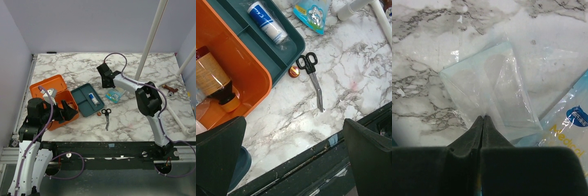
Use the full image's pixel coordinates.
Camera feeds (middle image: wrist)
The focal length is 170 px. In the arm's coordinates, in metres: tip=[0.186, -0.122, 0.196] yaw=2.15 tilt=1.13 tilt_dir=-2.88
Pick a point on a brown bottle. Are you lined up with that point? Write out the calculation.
Brown bottle: at (206, 73)
Where the gripper would land if lowered straight down: (239, 126)
Offset right in the image: about -0.064 m
Offset up in the image: about 0.069 m
Image right, in the arm's axes = (cos(yaw), sin(yaw)) = (cos(2.15), sin(2.15)) = (-0.547, 0.837)
Image up, in the arm's axes = (-sin(yaw), cos(yaw)) = (-0.837, -0.547)
Move = offset right * image right + offset up * image up = -0.064 * (-0.547, 0.837) + 0.069 * (-0.837, -0.547) = (-0.023, -0.091) m
Goal = tip + move = (0.186, -0.122) + (-0.023, -0.091) = (0.163, -0.213) m
Distance to move = sqrt((-0.023)^2 + (-0.091)^2) = 0.094 m
Lined up (within 0.02 m)? 0.094 >= 0.02, so no
